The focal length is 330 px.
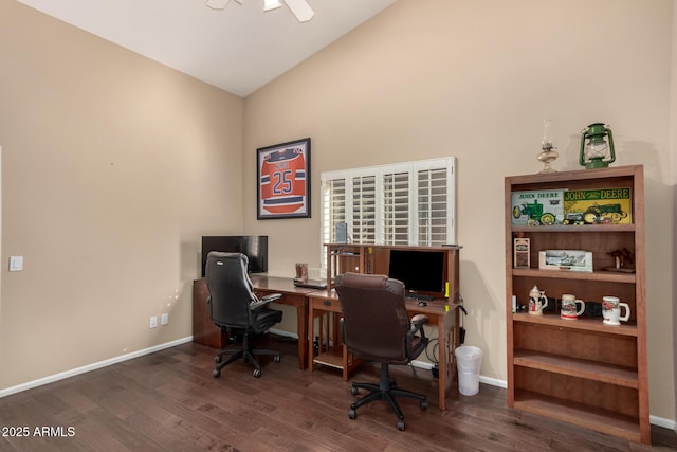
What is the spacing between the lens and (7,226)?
2736 millimetres

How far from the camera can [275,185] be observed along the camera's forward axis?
14.6 feet

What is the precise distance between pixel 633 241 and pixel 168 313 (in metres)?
4.51

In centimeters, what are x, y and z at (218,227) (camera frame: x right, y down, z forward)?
(-163, 1, 448)

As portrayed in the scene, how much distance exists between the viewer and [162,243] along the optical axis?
3.85 m

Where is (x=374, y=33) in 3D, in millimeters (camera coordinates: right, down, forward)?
(399, -2106, 3615)

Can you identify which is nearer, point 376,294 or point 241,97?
point 376,294

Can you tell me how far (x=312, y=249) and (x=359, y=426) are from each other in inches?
84.3

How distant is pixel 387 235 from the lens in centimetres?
348

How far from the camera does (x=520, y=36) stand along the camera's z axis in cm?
285

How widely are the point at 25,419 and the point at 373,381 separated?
2.68 metres

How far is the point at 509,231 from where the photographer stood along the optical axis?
2.60 metres

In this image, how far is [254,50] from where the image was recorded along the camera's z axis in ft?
12.5

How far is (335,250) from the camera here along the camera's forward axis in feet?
11.5

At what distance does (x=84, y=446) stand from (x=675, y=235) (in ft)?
13.7

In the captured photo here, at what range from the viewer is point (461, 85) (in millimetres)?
3123

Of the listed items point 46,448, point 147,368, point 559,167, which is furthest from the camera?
point 147,368

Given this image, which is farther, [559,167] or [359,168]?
[359,168]

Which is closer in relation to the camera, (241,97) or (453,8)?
(453,8)

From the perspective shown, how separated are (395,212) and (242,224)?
7.97 feet

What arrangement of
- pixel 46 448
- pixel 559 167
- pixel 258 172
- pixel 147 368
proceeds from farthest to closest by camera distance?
pixel 258 172, pixel 147 368, pixel 559 167, pixel 46 448

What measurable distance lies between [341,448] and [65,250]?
298 centimetres

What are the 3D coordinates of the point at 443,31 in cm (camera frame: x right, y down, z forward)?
(102, -189, 321)
